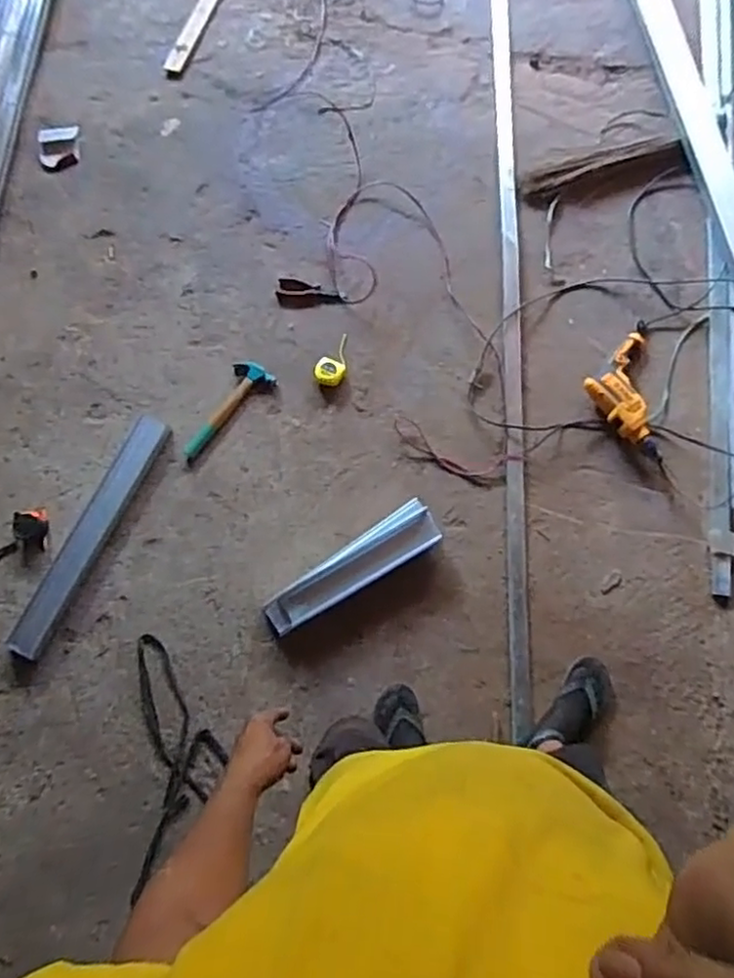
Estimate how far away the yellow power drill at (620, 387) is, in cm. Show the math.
Opposite edges: (641, 321), (658, 463)
True span parallel to the image plane ≈ 33.5 cm
Apparent span = √((658 - 641)² + (463 - 321)²) = 143 px
Focal length ≈ 660 px
Distance from the camera = focal length × true span / apparent span = 660 × 33.5 / 143 = 154.6 cm
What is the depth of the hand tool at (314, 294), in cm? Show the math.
Opposite edges: (275, 295), (344, 299)
True span parallel to the image plane ≈ 17.4 cm
Apparent span = √((344 - 275)² + (299 - 295)²) = 69 px
Distance from the camera = focal length × true span / apparent span = 660 × 17.4 / 69 = 166.4 cm
